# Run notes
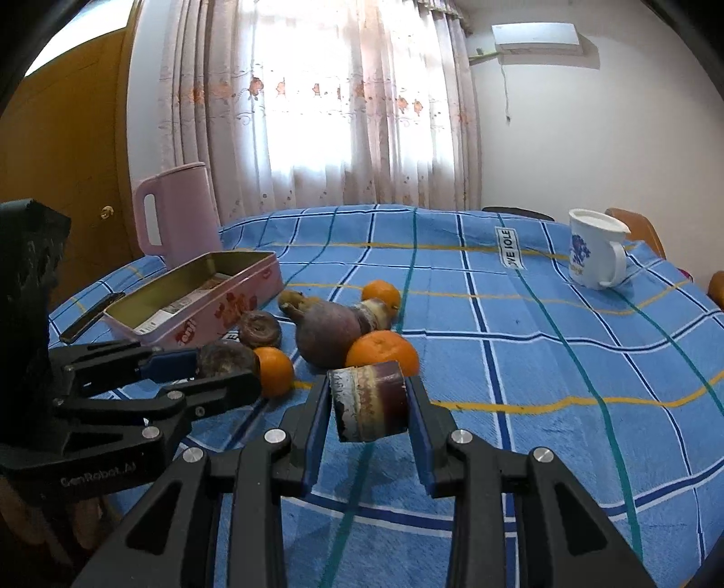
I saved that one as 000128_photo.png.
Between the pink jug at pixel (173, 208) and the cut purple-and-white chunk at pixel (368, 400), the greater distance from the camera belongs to the pink jug.
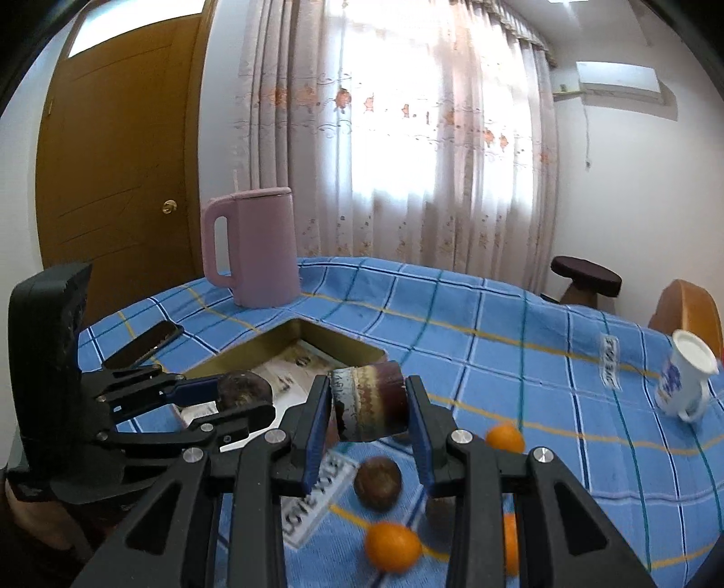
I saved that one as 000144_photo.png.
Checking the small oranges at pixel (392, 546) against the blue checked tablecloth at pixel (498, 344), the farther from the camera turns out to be the blue checked tablecloth.
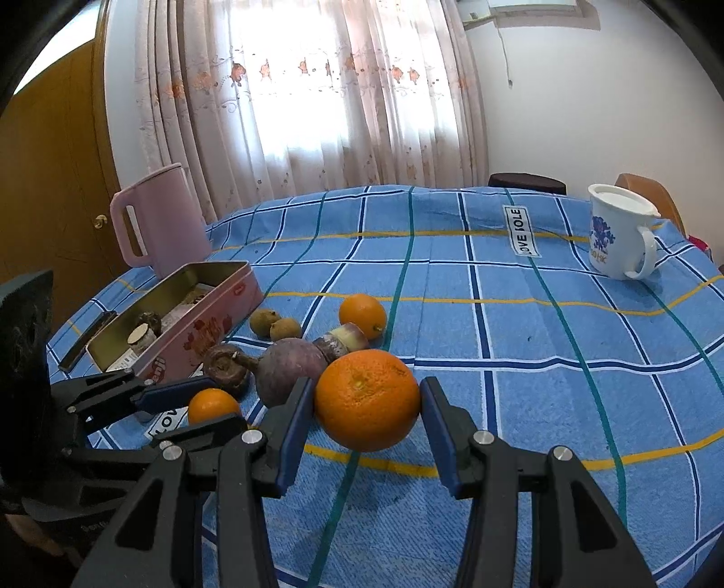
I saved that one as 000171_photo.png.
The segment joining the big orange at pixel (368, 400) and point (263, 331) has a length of 165 millimetres.
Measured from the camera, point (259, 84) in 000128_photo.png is 860 millimetres away.
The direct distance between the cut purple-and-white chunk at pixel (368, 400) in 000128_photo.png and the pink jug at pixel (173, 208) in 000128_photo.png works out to 558 millimetres.
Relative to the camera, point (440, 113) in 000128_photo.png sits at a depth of 1692 millimetres.
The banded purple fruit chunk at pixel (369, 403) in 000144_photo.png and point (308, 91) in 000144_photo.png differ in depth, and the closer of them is the banded purple fruit chunk at pixel (369, 403) in 000144_photo.png.
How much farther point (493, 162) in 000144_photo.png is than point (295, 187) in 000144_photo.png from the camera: 435 millimetres.
